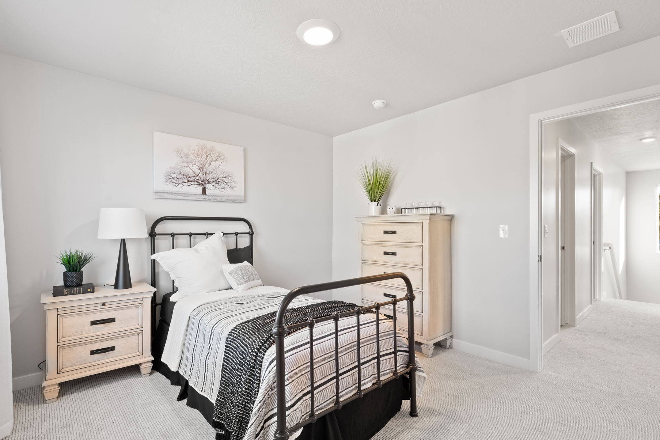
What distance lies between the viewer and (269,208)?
13.4ft

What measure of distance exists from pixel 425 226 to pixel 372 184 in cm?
101

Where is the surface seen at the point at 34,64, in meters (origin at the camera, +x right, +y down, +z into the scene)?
(-2.30, -1.21, 2.59)

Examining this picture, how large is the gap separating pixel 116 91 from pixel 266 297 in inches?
88.7

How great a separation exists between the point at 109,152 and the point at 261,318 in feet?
6.85

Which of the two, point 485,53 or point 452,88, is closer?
point 485,53

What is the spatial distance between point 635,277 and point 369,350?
7.44 metres

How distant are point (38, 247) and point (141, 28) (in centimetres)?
184

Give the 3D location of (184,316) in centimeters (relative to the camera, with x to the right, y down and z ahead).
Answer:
(-110, 72, 250)

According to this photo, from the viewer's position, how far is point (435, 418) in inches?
85.8

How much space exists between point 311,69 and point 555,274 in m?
3.13

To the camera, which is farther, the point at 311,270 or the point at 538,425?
the point at 311,270

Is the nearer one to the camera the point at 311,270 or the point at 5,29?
the point at 5,29

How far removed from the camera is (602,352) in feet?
11.4

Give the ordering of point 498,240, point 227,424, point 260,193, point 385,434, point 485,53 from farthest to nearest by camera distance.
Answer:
point 260,193 → point 498,240 → point 485,53 → point 385,434 → point 227,424

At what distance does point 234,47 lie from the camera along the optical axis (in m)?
2.46

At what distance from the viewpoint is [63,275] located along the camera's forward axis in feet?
8.14

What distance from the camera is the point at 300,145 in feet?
14.6

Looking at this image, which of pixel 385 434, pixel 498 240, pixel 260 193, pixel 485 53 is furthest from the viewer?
pixel 260 193

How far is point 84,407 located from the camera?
7.30 feet

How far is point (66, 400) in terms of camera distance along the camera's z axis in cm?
230

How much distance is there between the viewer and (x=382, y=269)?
3655 millimetres

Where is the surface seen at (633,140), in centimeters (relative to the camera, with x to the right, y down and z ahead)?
(418, -110, 496)
